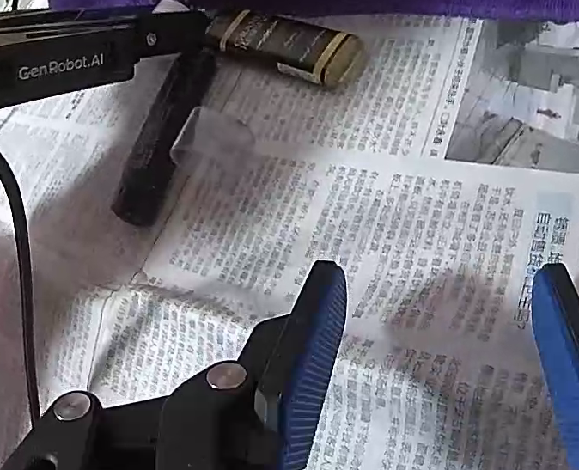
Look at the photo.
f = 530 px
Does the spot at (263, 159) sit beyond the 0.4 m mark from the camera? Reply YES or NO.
NO

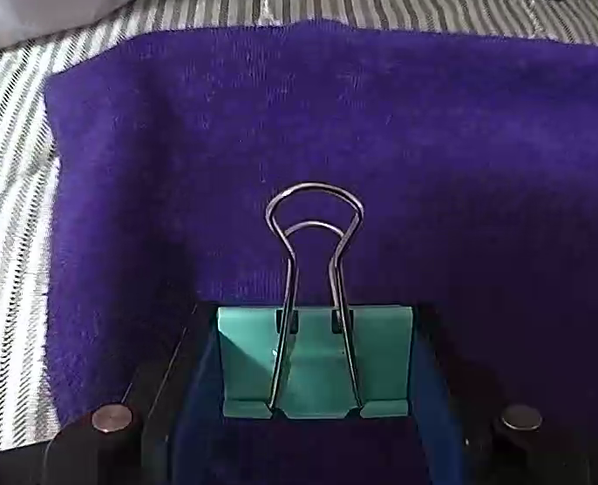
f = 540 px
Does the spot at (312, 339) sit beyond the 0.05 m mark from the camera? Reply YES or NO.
YES

